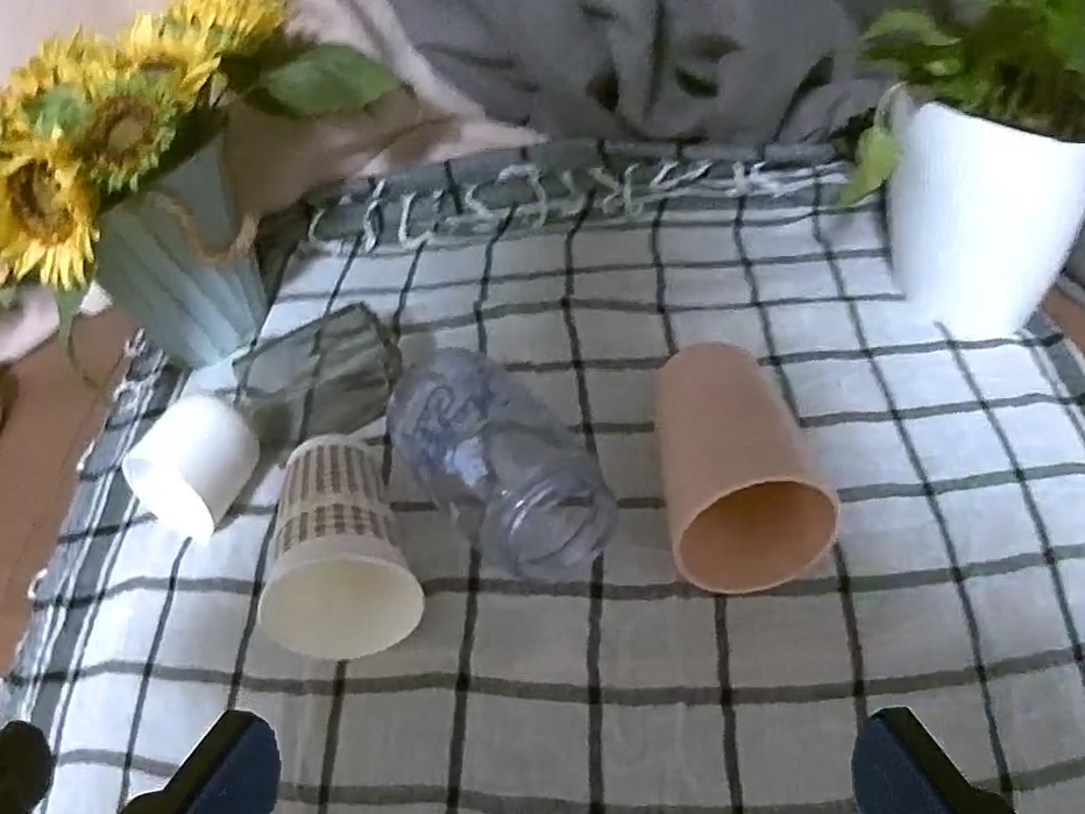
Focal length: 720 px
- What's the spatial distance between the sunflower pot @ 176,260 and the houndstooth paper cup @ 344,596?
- 286 millimeters.
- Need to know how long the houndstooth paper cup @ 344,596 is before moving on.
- 104 millimeters.
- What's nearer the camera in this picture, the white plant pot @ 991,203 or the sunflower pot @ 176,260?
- The white plant pot.
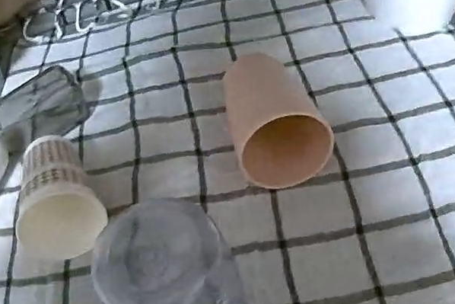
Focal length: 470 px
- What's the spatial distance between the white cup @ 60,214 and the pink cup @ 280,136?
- 187 millimeters.
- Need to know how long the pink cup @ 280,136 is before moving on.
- 118 millimeters.
